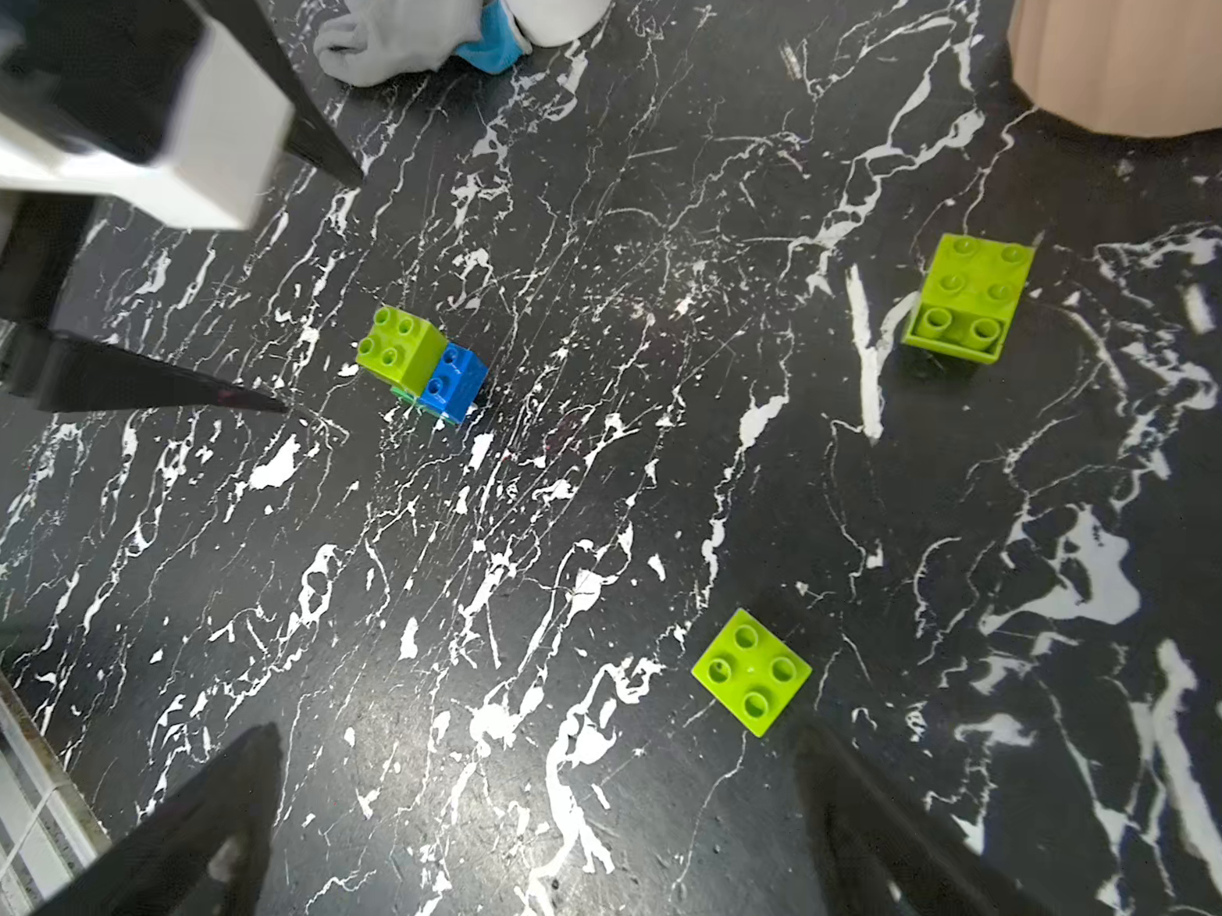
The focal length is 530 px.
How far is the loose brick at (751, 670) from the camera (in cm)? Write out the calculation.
True size: about 3.2 cm
Endpoints: (723, 704), (779, 639)
Size in the image = sqrt((779 - 723)^2 + (704 - 639)^2) = 86 px
Distance = focal length * true size / size in the image = 530 * 3.2 / 86 = 19.7 cm
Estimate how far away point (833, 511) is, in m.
0.225
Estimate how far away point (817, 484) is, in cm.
23.0
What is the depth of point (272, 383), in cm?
36.4
